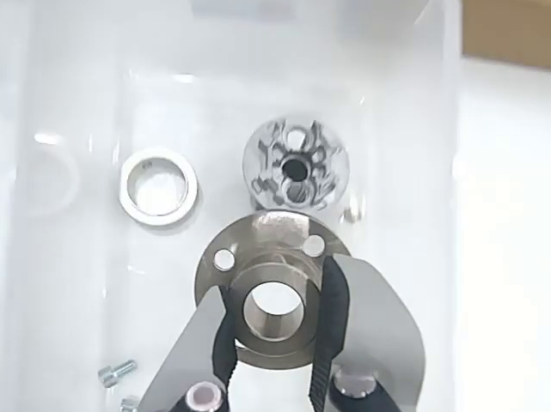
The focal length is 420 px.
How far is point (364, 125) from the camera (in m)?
0.285
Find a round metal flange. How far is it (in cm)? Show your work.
Pixel: (171, 206)
Edge pixels: (119, 187), (198, 187)
Size in pixels = 198 - 119 = 79 px
True size ≈ 4.8 cm
Distance from the camera = focal length * true size / size in pixels = 420 * 4.8 / 79 = 25.5 cm
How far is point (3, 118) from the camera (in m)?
0.259
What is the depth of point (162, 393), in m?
0.089
